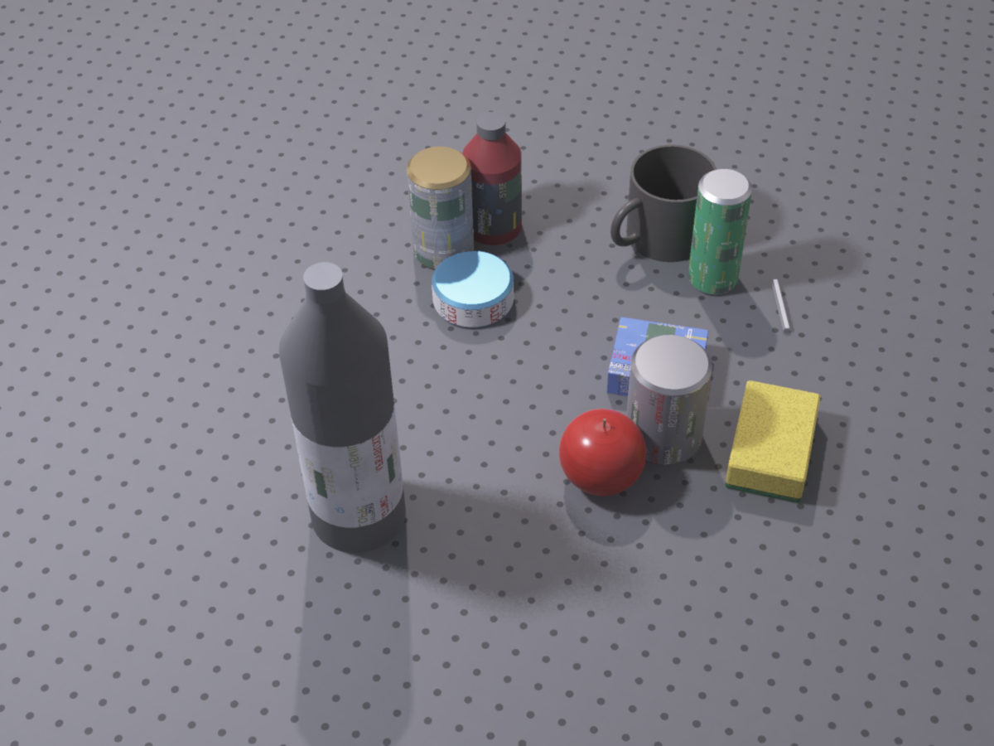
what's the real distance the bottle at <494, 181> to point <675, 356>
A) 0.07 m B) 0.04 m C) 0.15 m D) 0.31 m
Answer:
D) 0.31 m
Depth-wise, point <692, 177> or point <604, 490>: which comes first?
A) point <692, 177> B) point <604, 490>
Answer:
B) point <604, 490>
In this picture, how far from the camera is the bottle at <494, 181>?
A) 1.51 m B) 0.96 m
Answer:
A) 1.51 m
